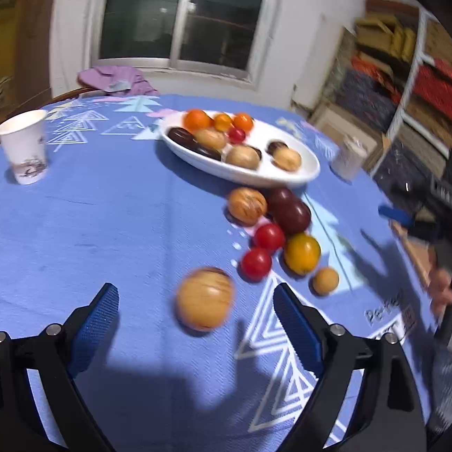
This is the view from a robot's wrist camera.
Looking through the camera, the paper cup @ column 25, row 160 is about 19.1 cm away.
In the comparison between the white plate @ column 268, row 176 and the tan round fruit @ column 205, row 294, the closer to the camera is the tan round fruit.
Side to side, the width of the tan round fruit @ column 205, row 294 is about 3.5 cm.
